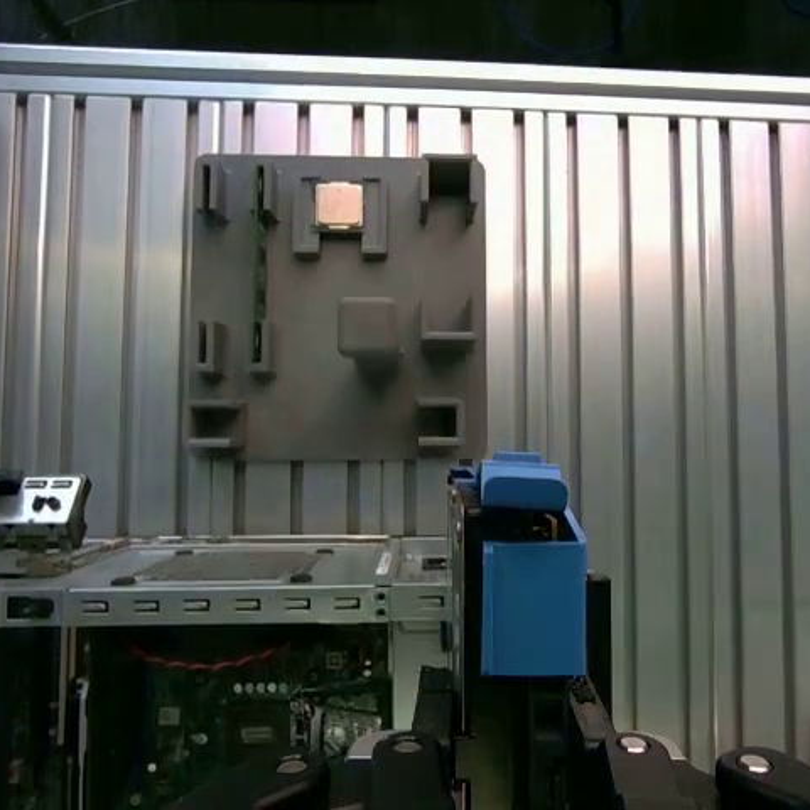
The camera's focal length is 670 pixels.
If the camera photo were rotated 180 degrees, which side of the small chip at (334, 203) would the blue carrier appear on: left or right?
Left
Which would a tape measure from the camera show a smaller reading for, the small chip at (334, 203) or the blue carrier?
The blue carrier
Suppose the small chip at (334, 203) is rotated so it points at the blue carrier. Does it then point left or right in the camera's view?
Right
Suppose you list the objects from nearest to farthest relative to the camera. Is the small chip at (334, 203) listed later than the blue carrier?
Yes
